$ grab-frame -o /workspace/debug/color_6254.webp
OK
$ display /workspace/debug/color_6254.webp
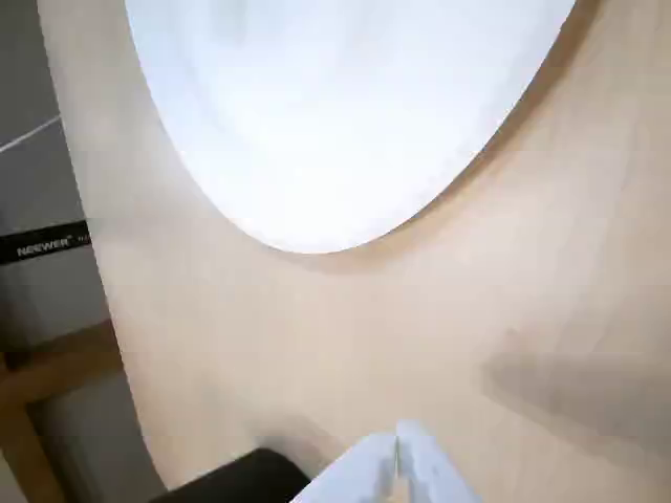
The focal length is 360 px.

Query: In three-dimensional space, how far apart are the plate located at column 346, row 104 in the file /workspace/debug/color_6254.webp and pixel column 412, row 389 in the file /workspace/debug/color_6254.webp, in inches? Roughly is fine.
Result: 3
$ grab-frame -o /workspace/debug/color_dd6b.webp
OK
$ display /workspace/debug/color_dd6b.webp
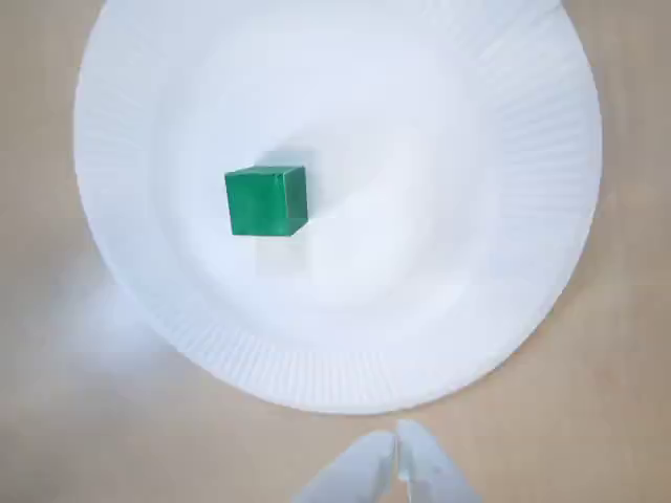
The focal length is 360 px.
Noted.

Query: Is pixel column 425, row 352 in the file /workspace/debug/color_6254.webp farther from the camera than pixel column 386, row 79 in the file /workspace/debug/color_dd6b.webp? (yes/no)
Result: No.
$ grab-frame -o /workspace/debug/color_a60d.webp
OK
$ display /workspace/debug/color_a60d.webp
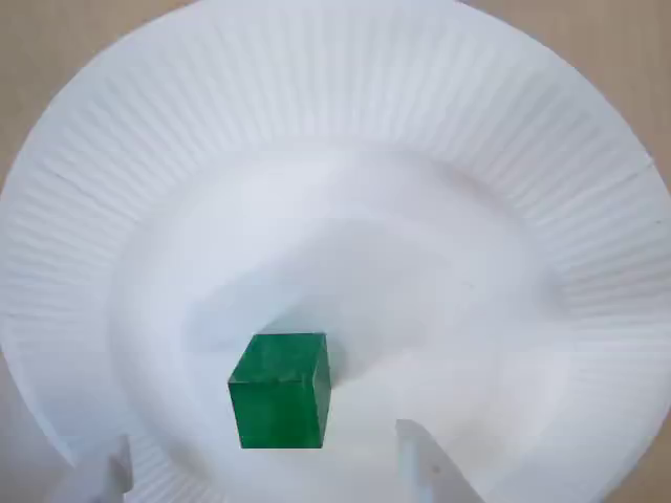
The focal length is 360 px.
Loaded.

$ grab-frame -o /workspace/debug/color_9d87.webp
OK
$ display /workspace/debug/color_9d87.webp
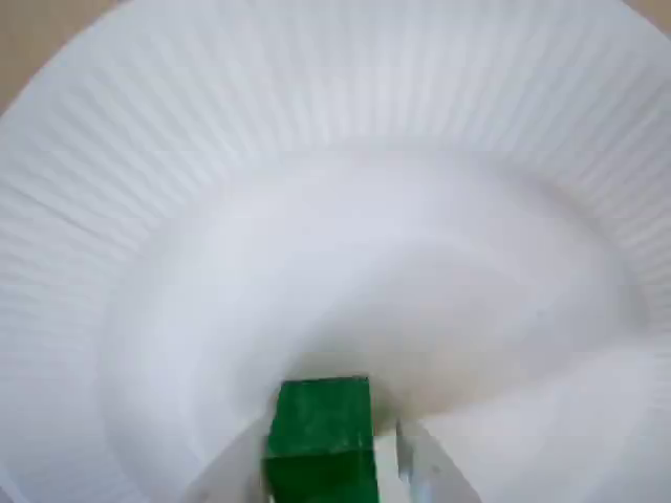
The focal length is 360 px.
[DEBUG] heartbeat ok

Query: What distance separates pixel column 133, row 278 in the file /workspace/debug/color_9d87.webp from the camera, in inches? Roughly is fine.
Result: 3
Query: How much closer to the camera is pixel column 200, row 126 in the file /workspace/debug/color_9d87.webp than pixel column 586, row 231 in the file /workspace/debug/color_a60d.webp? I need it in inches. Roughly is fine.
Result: 1
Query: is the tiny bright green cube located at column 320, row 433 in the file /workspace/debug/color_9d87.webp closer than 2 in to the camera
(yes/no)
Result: No.
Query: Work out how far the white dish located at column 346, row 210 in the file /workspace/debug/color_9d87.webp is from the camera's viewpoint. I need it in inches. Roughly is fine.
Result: 3
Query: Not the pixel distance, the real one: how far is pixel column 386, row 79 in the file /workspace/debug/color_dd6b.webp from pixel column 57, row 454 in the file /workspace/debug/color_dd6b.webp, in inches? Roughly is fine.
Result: 12
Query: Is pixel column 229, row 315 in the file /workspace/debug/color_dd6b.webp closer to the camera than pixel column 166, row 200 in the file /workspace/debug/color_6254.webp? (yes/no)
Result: Yes.
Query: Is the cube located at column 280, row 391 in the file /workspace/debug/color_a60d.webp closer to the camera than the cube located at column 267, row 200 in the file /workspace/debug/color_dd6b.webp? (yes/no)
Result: Yes.
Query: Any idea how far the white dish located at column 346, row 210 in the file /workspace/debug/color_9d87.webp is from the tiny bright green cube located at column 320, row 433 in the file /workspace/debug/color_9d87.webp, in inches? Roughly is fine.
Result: 2
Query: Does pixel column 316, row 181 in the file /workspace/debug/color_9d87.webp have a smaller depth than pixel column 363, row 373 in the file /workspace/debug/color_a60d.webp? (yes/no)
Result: Yes.
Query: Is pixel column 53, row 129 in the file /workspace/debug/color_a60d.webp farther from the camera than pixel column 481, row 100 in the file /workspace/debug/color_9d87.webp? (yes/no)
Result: Yes.
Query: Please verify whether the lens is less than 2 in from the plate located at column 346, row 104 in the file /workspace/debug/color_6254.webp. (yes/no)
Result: No.
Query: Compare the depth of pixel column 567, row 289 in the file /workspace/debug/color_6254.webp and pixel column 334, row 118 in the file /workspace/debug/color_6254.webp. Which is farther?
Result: pixel column 334, row 118 in the file /workspace/debug/color_6254.webp
